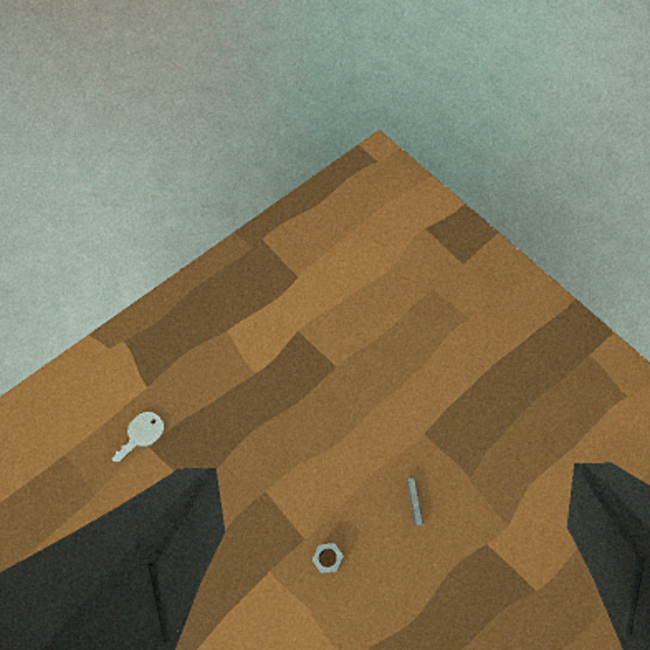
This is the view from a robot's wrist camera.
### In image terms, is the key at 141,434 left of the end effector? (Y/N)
Y

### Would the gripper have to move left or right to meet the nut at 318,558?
left

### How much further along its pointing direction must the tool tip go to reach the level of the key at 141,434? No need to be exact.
28 centimetres

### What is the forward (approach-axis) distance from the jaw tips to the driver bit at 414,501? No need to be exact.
25 centimetres

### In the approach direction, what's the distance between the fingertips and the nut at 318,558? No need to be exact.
22 centimetres

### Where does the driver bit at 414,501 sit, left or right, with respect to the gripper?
right

